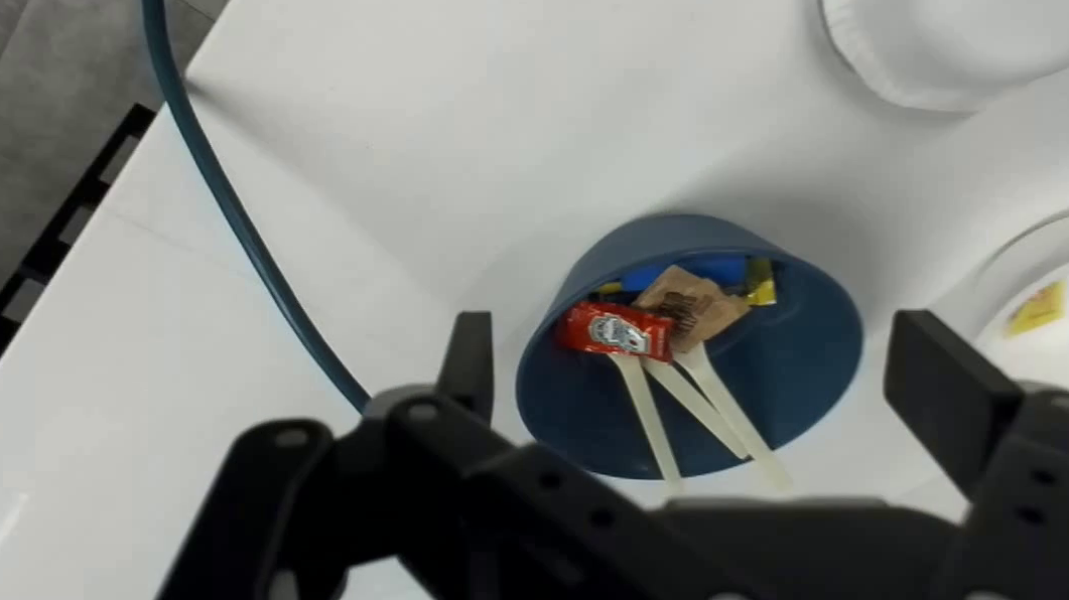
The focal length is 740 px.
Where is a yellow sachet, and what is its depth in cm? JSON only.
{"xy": [1036, 309], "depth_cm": 43.5}
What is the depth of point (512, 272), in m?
0.401
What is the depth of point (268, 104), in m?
0.324
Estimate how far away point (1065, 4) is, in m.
0.281
